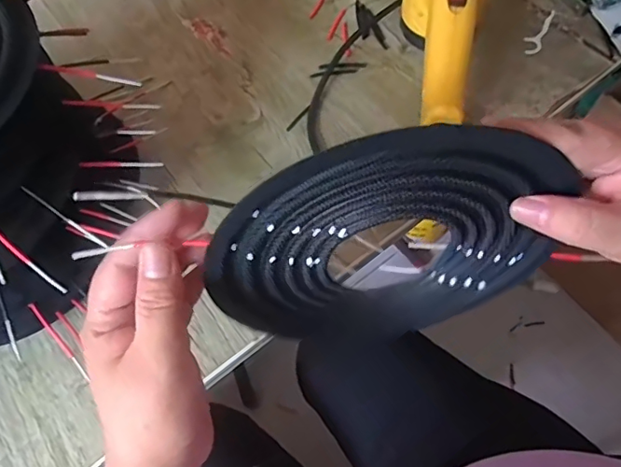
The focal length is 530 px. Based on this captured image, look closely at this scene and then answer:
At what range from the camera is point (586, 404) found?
41.13 inches

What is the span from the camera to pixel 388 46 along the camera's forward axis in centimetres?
50.7

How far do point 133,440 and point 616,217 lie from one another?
0.233 metres

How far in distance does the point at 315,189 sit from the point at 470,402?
0.394 metres

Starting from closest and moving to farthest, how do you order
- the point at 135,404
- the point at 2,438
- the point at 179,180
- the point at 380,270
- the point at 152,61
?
the point at 135,404
the point at 380,270
the point at 2,438
the point at 179,180
the point at 152,61

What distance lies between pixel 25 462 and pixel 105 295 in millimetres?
166

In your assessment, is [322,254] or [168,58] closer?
[322,254]

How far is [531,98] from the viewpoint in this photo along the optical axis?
0.474 meters

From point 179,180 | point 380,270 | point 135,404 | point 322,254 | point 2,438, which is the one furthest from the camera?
point 179,180

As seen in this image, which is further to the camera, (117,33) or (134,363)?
(117,33)

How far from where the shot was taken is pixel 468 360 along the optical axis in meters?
1.060

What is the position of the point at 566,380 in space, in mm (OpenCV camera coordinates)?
(510, 293, 1057)

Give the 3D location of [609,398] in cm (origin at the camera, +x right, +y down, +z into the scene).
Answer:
(58.7, 32.3, 104.2)

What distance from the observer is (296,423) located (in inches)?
39.82

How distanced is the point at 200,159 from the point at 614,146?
12.40 inches

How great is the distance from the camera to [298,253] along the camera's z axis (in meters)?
0.253

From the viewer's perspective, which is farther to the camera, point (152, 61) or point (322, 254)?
point (152, 61)

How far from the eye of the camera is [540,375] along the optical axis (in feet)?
3.487

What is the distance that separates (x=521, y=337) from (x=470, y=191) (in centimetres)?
94.7

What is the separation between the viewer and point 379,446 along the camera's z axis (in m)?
0.527

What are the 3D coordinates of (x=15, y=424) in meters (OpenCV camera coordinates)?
(-0.193, 0.125, 0.347)

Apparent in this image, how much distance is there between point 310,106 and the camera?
1.531ft

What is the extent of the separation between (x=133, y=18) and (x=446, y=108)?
13.14 inches
